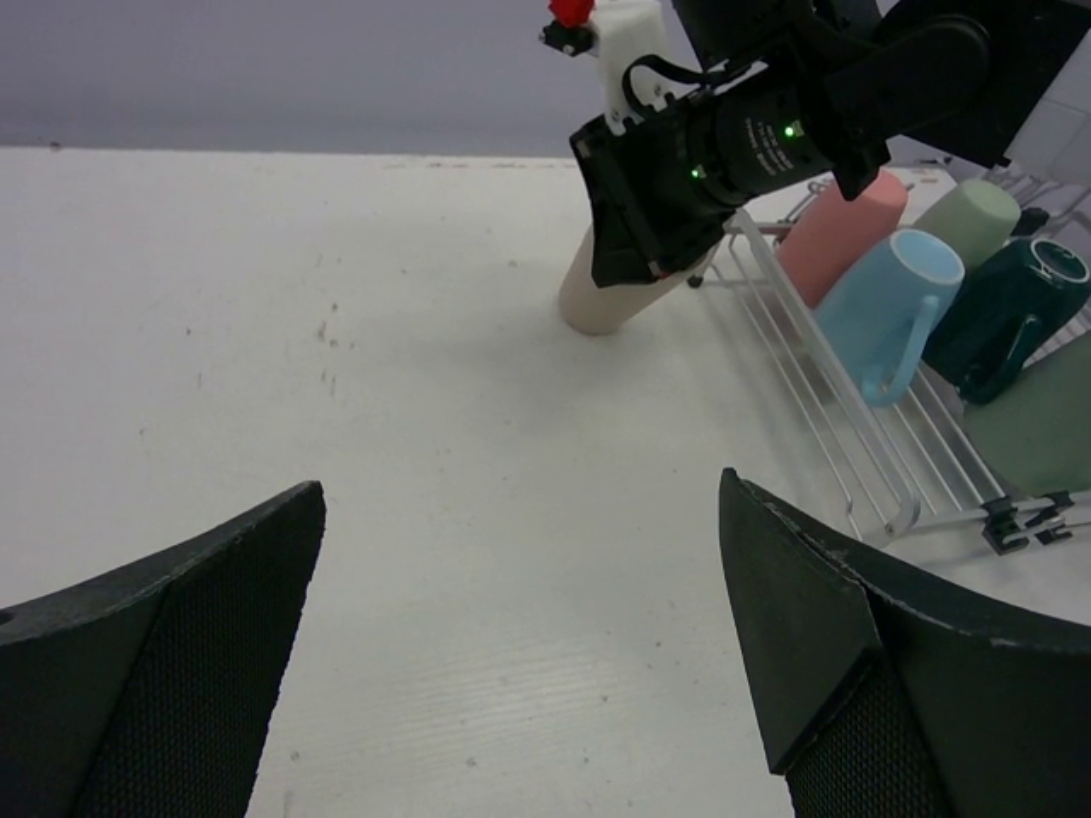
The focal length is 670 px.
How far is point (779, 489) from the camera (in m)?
0.52
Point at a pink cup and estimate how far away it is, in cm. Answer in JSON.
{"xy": [836, 230], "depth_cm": 52.7}
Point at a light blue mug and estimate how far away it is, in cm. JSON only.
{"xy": [880, 314], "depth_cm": 48.2}
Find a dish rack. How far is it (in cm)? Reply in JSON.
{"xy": [933, 469], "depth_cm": 55.3}
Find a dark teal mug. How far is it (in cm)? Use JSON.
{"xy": [1032, 288], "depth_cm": 48.8}
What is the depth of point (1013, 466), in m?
0.51
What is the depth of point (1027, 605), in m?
0.50
